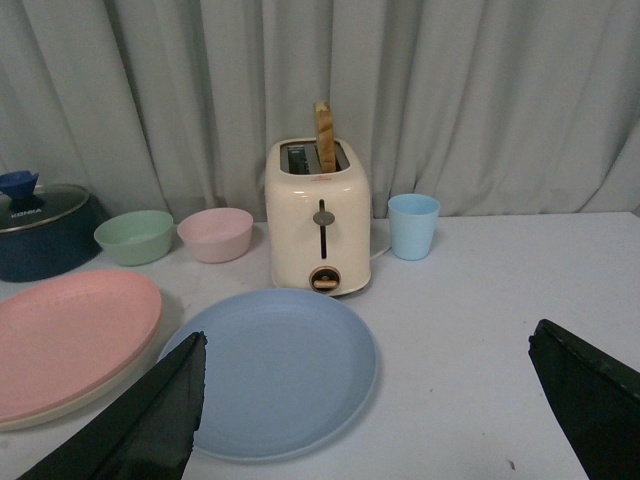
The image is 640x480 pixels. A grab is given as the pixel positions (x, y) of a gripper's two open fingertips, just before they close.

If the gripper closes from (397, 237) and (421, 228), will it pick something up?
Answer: No

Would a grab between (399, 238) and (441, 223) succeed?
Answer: Yes

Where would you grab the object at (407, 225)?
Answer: [[381, 226], [441, 233]]

